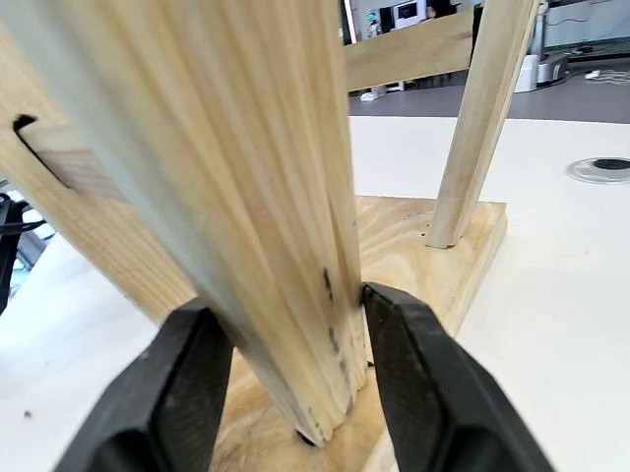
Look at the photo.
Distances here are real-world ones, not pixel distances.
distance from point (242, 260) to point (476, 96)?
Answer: 0.150 m.
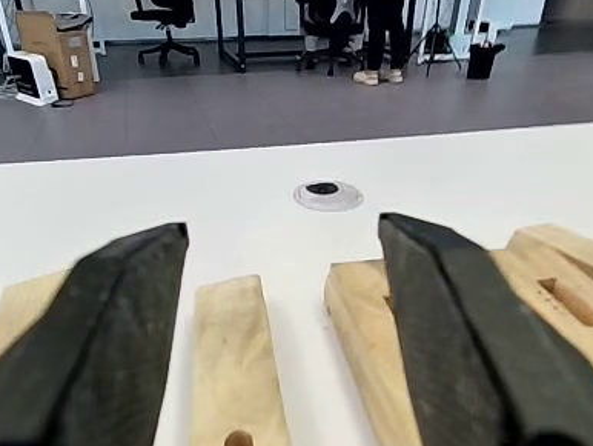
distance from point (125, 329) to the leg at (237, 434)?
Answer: 0.118 m.
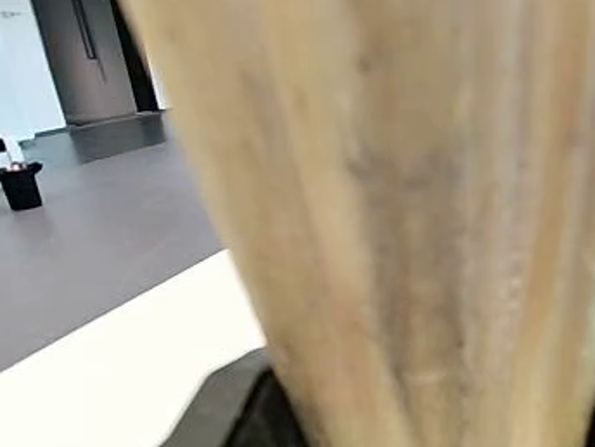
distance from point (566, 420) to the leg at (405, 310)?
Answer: 0.029 m.
